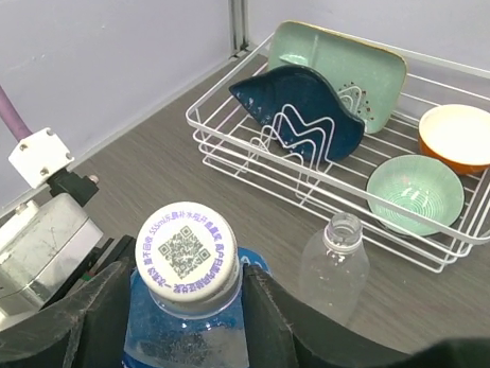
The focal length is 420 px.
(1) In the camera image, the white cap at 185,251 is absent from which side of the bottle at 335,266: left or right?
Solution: right
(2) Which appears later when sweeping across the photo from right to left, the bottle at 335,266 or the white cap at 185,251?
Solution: the white cap
